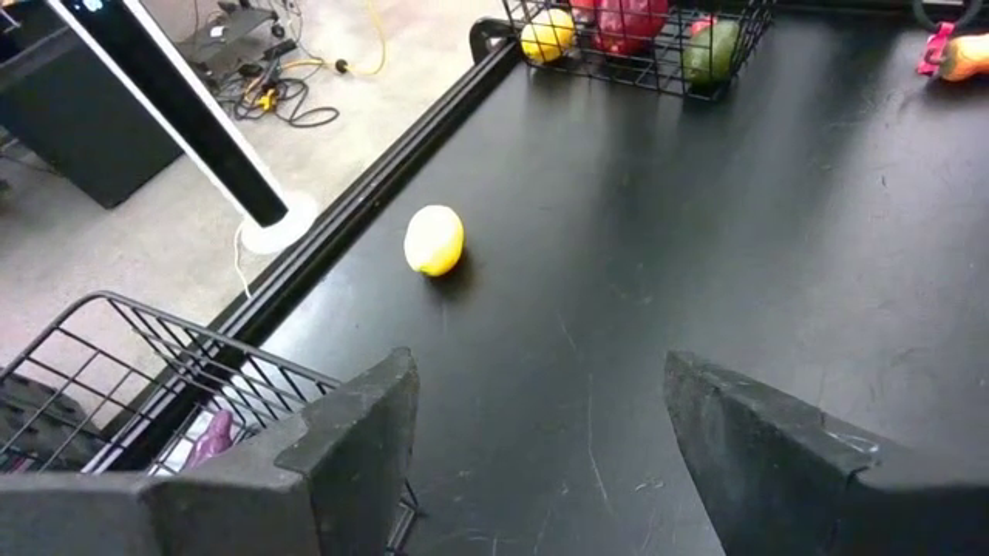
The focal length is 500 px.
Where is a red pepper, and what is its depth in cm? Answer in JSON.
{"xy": [626, 36], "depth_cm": 54.2}
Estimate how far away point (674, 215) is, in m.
0.427
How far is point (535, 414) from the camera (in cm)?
35.2
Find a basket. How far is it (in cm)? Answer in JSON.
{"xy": [674, 47], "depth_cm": 53.1}
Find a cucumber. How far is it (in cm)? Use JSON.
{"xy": [708, 51], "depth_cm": 48.5}
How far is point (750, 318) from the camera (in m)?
0.356
